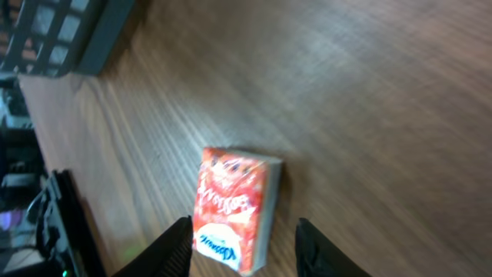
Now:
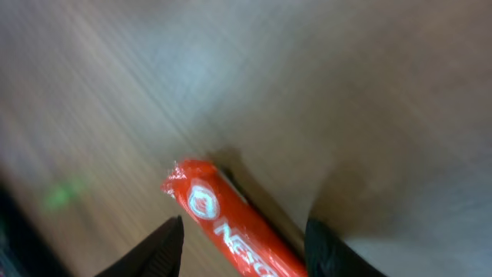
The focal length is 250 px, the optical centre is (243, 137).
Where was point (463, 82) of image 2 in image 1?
[395, 190]
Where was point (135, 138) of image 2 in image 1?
hidden
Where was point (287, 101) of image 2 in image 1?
[311, 194]
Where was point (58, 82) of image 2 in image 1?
[167, 173]
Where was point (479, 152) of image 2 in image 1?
[410, 226]
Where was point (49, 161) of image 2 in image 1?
[140, 227]
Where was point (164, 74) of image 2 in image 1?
hidden
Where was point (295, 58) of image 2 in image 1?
[315, 172]
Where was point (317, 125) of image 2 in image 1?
[327, 208]
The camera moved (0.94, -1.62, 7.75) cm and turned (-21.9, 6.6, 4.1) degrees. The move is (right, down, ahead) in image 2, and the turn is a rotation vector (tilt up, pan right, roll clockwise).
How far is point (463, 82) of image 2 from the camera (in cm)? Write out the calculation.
Match in image 1: (395, 190)
Lens distortion: small
Corrected for the turn = (395, 190) rotated by (21.9, -6.6, -4.1) degrees = (358, 83)
Parallax in x = 358 - 463 = -105 px
Pixels from centre = 358 - 243 = 115 px
Depth = (focal length * move right - pixels from centre * move ahead) / parallax = (250 * 0.94 - 115 * 7.75) / (-105) = (235 - 891.25) / (-105) = -656.25 / (-105) = 6.2 cm
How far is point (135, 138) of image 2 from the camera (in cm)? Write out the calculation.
Match in image 1: hidden, so can't triangulate
Depth by eye ≈ 12.7 cm
